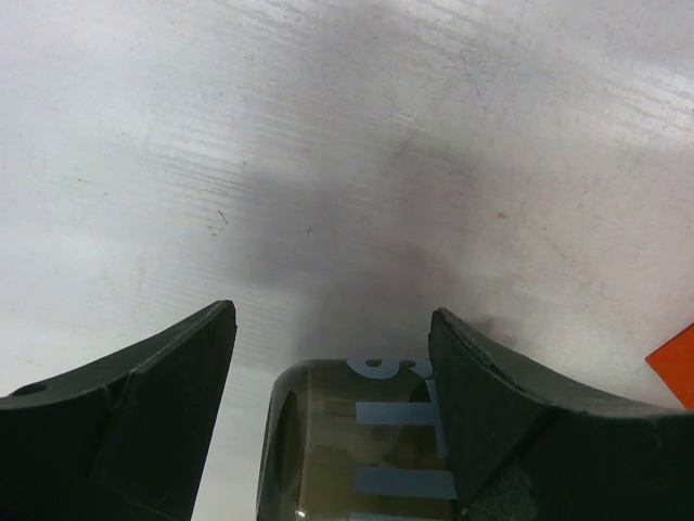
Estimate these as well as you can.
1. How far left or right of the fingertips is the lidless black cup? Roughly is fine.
Right by 1 cm.
